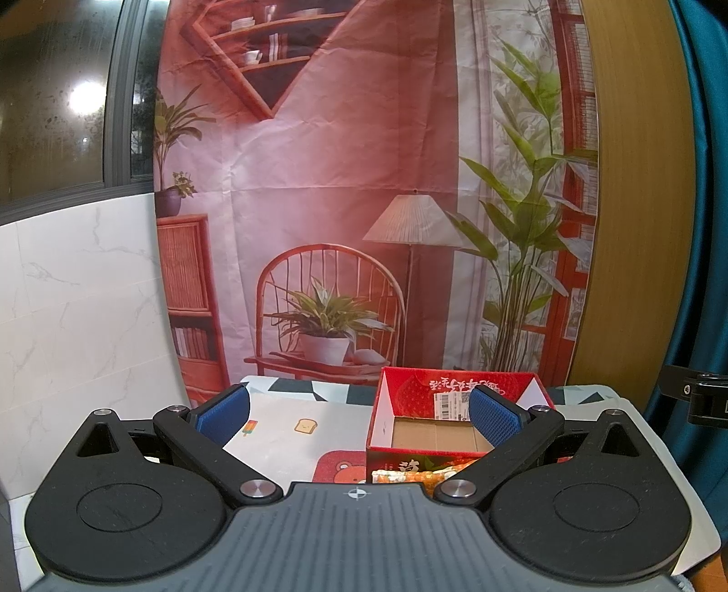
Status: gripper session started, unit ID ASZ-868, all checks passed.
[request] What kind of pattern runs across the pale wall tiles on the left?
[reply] grey marble veining
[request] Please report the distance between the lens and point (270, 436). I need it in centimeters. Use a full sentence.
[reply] The depth of point (270, 436) is 60.0 centimetres.
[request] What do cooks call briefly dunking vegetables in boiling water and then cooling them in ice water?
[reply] blanching
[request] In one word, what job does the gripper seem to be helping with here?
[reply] packing
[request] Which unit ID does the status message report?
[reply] ASZ-868
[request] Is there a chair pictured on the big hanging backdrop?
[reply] yes, there is
